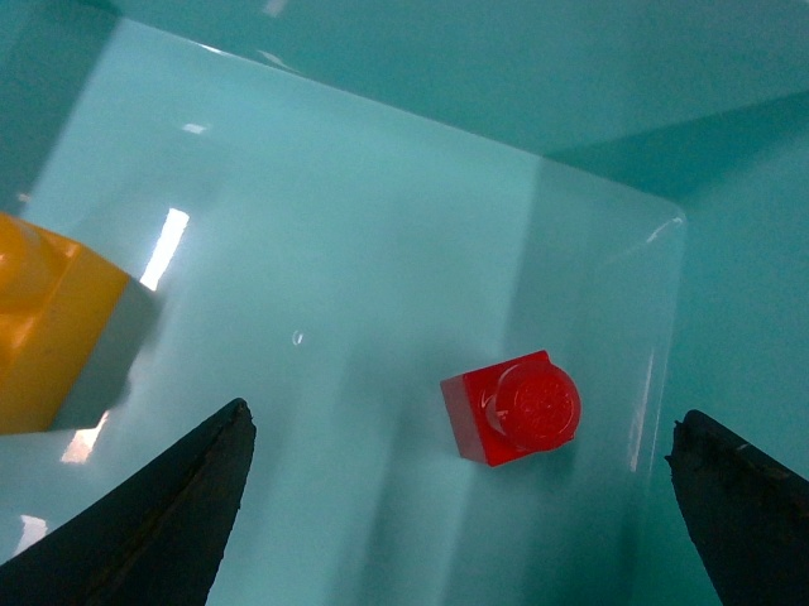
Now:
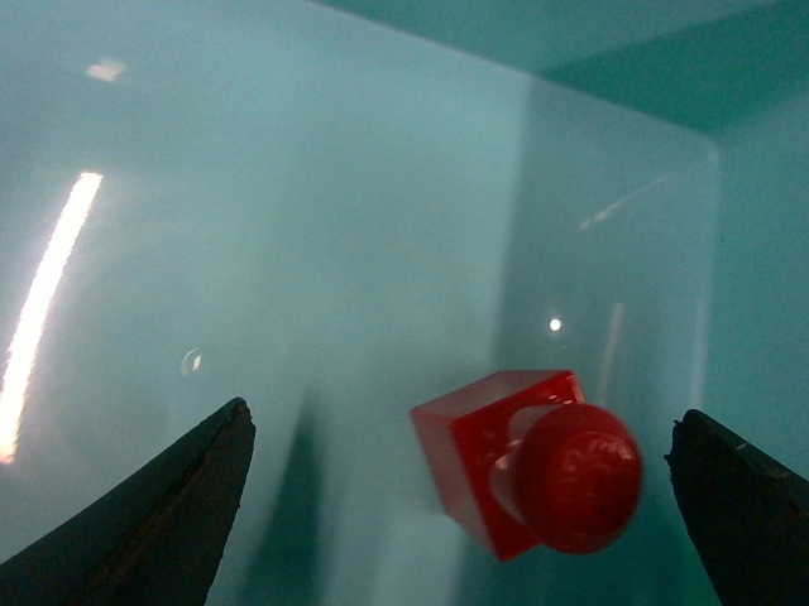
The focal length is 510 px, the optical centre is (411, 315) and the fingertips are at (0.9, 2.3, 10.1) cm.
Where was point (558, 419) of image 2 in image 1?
[526, 370]
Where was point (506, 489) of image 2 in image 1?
[494, 415]
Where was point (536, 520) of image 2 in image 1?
[508, 427]
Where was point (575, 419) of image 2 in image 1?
[536, 369]
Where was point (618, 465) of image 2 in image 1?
[561, 395]
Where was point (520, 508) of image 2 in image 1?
[500, 423]
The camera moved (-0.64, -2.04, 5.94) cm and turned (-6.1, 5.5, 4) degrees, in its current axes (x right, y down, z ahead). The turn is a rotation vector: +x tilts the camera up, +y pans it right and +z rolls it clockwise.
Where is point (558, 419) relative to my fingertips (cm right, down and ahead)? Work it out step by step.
Same point in image 1: (526, 370)
Lens distortion: small
Corrected for the turn = (526, 370) rotated by (6.1, -5.5, -4) degrees = (477, 309)
Shift in y = 309 - 419 = -110 px
Pixels from centre = 309 - 315 = -6 px
Depth = (focal length · move down - pixels from centre · move ahead) / shift = (510 · (-2.04) - (-6) · 5.94) / (-110) = (-1040.4 - (-35.64)) / (-110) = -1004.76 / (-110) = 9.1 cm
Right of the camera = (x - centre x) · depth / focal length = (558 - 411) · 9.1 / 510 = 2.6 cm
Down from the camera = (y - centre y) · depth / focal length = (419 - 315) · 9.1 / 510 = 1.9 cm
From the fingertips = (right, down, depth) - fingertips = (2.6, 1.9, 9.1) - (0.9, 2.3, 10.1) = (1.7, -0.4, -1.0) cm
Is that point where the fingertips would close? yes
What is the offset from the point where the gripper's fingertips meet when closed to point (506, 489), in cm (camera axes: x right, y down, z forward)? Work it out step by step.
Same point in image 1: (494, 415)
Lens distortion: small
Corrected for the turn = (494, 415) rotated by (6.1, -5.5, -4) degrees = (448, 355)
Shift in y = 355 - 489 = -134 px
Pixels from centre = 355 - 315 = 40 px
Depth = (focal length · move down - pixels from centre · move ahead) / shift = (510 · (-2.04) - 40 · 5.94) / (-134) = (-1040.4 - 237.6) / (-134) = -1278 / (-134) = 9.5 cm
Right of the camera = (x - centre x) · depth / focal length = (506 - 411) · 9.5 / 510 = 1.8 cm
Down from the camera = (y - centre y) · depth / focal length = (489 - 315) · 9.5 / 510 = 3.2 cm
From the fingertips = (right, down, depth) - fingertips = (1.8, 3.2, 9.5) - (0.9, 2.3, 10.1) = (0.9, 0.9, -0.6) cm
Is that point where the fingertips would close? yes
